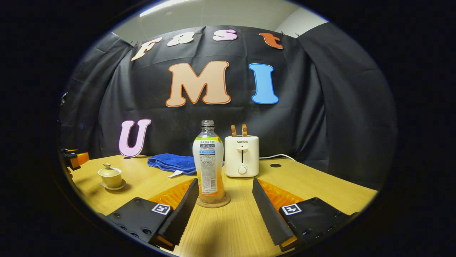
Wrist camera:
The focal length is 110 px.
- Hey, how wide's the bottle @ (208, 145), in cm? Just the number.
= 5.8
